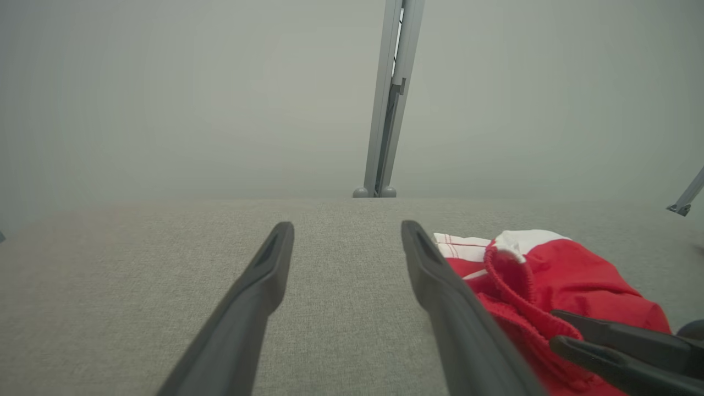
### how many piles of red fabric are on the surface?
just one

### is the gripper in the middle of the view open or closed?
open

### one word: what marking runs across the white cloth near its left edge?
lines

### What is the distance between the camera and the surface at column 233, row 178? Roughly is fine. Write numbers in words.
sixty-five centimetres

